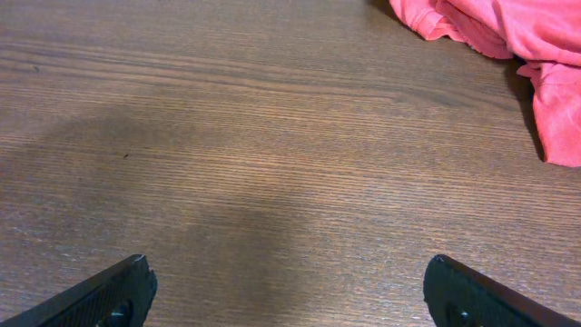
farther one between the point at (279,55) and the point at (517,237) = point at (279,55)
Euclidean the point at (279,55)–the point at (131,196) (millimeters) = 168
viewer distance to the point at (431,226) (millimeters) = 191
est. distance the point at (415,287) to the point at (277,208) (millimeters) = 95
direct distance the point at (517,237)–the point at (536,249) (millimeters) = 12
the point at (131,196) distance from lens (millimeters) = 193
